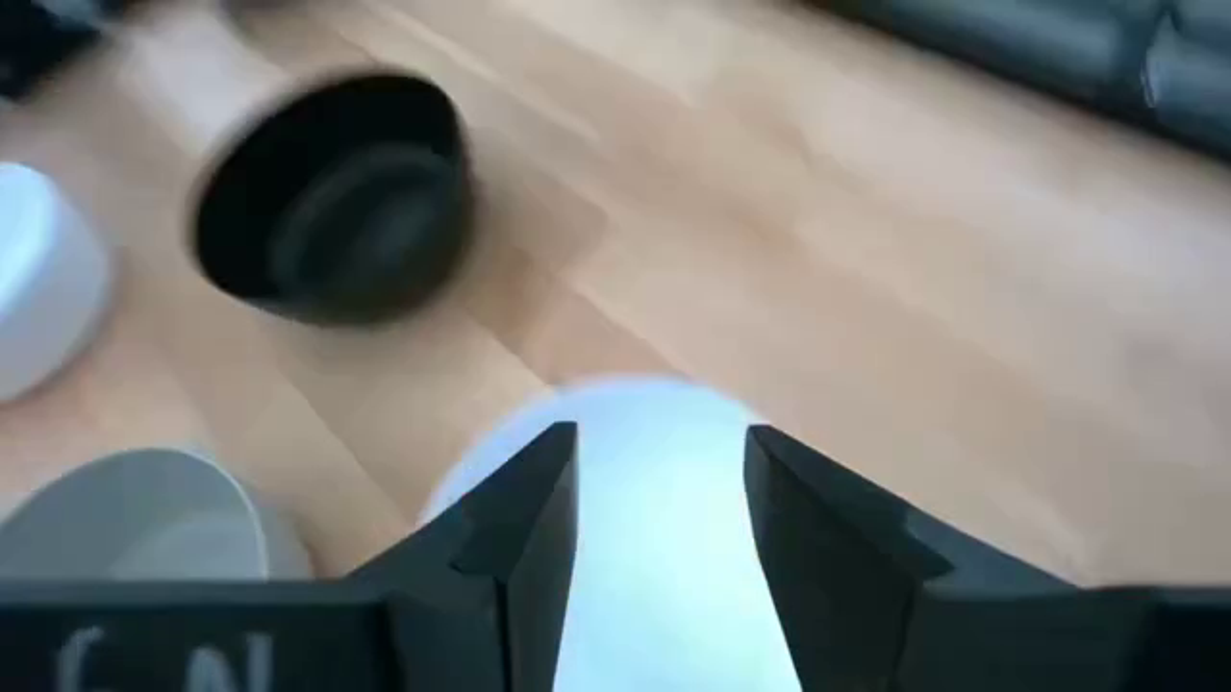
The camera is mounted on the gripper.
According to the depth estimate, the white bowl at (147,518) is 295 mm from the camera.
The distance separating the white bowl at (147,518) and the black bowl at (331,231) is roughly 184 mm.
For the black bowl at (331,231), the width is 152 mm.
